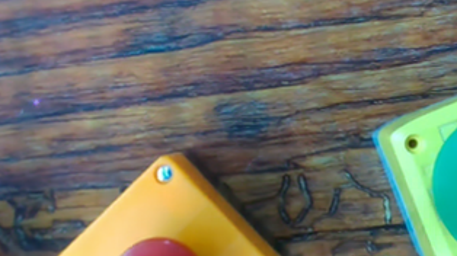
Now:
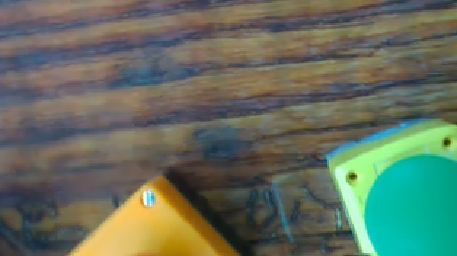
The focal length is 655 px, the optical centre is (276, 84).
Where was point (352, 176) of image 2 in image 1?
[412, 143]
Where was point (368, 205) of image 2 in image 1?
[436, 176]
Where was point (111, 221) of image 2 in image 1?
[119, 200]
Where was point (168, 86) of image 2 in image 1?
[186, 53]
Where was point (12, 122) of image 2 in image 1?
[5, 97]
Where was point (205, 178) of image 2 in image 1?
[229, 161]
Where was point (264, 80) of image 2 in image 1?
[297, 46]
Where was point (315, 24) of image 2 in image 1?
out of view
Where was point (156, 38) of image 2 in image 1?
out of view
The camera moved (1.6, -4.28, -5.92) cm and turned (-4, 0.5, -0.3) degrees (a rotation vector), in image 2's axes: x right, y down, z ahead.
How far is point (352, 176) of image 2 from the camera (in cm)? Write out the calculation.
Same point in image 1: (412, 143)
Lens distortion: small
Corrected for the turn = (412, 143) rotated by (4, -0.5, 0.3) degrees = (405, 98)
Parallax in y = 98 - 176 = -78 px
Pixels from centre = 98 - 84 = 14 px
Depth = (focal length · move down - pixels from centre · move ahead) / parallax = (655 · (-4.28) - 14 · (-5.92)) / (-78) = (-2803.4 - (-82.88)) / (-78) = -2720.52 / (-78) = 34.9 cm
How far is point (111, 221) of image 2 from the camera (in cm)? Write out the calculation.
Same point in image 1: (119, 200)
Lens distortion: small
Corrected for the turn = (119, 200) rotated by (4, -0.5, 0.3) degrees = (114, 153)
Parallax in y = 153 - 221 = -68 px
Pixels from centre = 153 - 84 = 69 px
Depth = (focal length · move down - pixels from centre · move ahead) / parallax = (655 · (-4.28) - 69 · (-5.92)) / (-68) = (-2803.4 - (-408.48)) / (-68) = -2394.92 / (-68) = 35.2 cm
